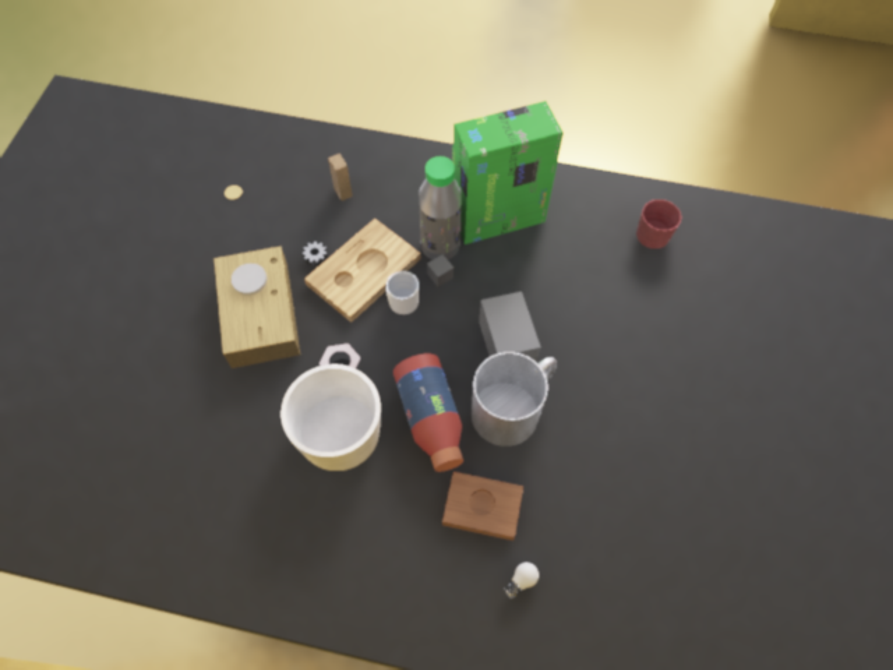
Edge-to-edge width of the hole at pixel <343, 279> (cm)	2.3 cm
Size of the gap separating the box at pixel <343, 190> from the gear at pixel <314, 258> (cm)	7.3 cm
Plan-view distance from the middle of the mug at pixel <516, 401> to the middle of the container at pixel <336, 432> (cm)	17.8 cm
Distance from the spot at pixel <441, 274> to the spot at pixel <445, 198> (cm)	9.7 cm
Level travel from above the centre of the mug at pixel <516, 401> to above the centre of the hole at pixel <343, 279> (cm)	24.4 cm
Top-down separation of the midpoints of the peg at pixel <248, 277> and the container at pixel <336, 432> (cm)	19.7 cm
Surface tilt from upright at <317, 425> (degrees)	90 degrees
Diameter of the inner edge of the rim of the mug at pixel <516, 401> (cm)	7.0 cm
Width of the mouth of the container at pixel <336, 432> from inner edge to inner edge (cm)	8.9 cm
